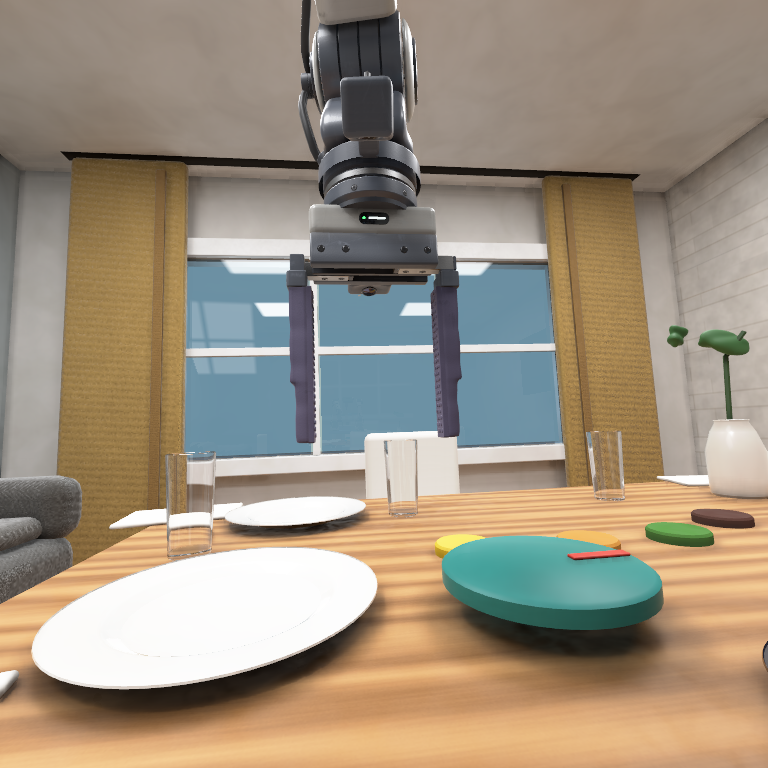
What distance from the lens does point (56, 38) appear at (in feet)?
6.78

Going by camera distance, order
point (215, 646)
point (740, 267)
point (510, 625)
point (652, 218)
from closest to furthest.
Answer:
point (215, 646) → point (510, 625) → point (740, 267) → point (652, 218)

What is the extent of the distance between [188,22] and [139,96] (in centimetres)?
66.5

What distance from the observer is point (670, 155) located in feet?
10.43

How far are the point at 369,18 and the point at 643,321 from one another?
3714 mm

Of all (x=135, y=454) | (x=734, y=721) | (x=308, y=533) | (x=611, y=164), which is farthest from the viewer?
(x=611, y=164)

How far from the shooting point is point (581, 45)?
2.21m

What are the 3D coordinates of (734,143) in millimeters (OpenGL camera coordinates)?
(2658, 1824, -3043)

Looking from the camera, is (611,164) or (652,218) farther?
(652,218)

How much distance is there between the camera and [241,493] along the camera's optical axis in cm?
298.8

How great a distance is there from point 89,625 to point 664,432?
13.383 feet

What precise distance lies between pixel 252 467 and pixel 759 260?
12.895 ft

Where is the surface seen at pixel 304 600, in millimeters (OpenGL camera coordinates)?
(-76, -207, -385)

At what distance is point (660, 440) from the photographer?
3.19m

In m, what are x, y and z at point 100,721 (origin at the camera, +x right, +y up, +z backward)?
(-0.168, -0.200, -0.238)

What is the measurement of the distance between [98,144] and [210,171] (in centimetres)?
72.6

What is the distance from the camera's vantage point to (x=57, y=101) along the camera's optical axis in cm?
245.3

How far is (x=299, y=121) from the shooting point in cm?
268.4

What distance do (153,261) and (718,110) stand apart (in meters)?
4.05

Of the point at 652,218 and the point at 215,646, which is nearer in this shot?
the point at 215,646

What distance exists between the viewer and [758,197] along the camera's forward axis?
9.454ft

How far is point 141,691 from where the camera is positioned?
26.5cm

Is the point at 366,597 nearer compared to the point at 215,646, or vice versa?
the point at 215,646
